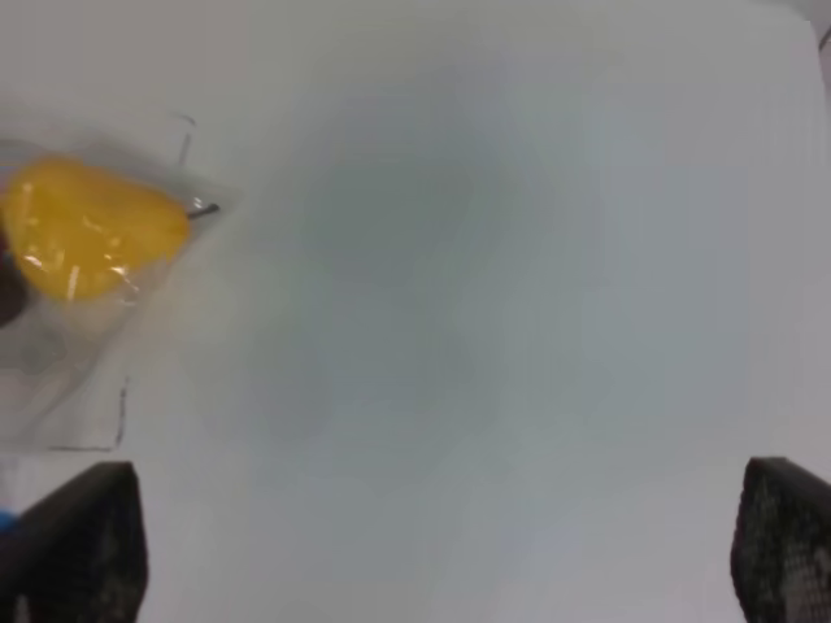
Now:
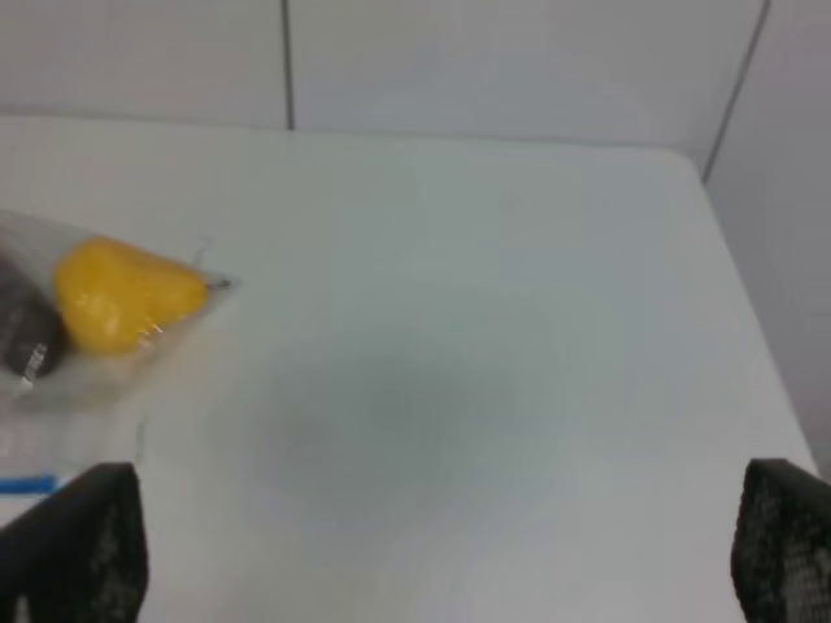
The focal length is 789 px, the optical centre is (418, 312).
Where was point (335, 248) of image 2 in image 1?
[349, 152]
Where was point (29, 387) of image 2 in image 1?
out of view
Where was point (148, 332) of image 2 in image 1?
[121, 276]
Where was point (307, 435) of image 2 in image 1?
[304, 419]
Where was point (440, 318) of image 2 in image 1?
[470, 261]
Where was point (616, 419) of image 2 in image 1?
[667, 413]
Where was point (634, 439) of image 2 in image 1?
[685, 440]
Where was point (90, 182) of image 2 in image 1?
[53, 41]
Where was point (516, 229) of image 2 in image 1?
[574, 129]
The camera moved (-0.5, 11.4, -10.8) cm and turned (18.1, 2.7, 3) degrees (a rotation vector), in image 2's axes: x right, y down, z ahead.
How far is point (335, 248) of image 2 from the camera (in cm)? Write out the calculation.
In image 1: (349, 152)
Lens distortion: small
Without the rotation = (349, 152) rotated by (-18.1, -2.7, -3) degrees = (310, 408)
Parallax in y = 408 - 248 = 160 px
Pixels from centre = 408 - 312 = 96 px
Depth = (focal length * move down - pixels from centre * move ahead) / parallax = (789 * 11.4 - 96 * (-10.8)) / 160 = (8994.6 - (-1036.8)) / 160 = 10031.4 / 160 = 62.7 cm
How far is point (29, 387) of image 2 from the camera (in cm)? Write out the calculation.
In image 1: out of view, so can't triangulate
Depth ≈ 50.8 cm
